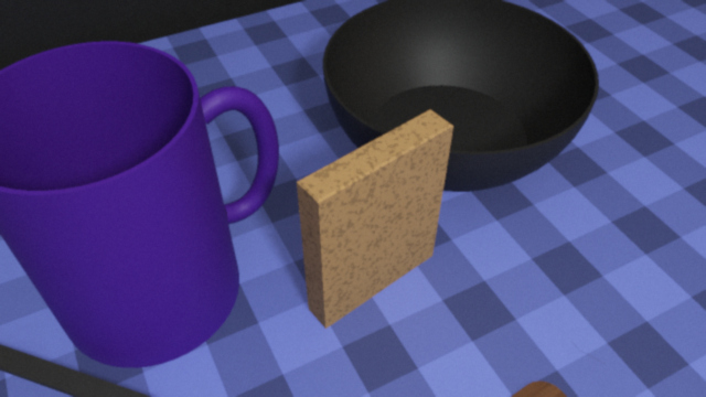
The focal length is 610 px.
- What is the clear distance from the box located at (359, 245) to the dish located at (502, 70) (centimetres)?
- ~1.2 centimeters
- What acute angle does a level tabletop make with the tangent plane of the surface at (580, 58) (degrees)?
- ~85 deg
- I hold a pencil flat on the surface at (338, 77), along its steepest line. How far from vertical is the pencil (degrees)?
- ~21 deg
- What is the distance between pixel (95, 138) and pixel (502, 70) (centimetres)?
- ~24.8 centimeters
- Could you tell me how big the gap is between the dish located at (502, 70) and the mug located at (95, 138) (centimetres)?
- ~4.2 centimeters
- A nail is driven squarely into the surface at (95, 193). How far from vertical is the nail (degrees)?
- ~90 deg
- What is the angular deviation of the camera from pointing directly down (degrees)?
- ~43 deg
